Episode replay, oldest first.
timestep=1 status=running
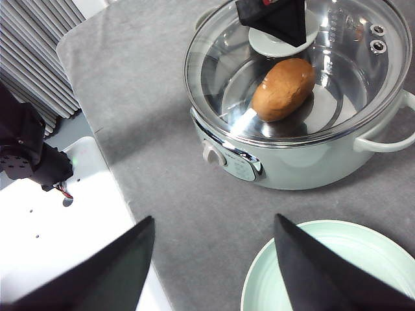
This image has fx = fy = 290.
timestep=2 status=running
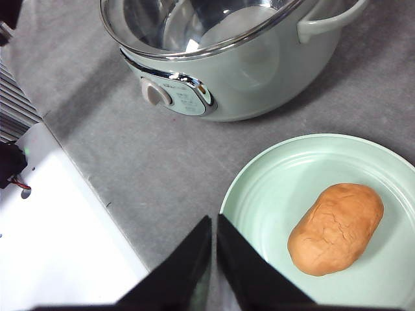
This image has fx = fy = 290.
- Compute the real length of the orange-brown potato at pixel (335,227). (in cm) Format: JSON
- {"answer_cm": 8.9}
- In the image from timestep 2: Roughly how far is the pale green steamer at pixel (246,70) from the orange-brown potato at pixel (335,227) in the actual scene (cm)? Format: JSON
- {"answer_cm": 15.1}
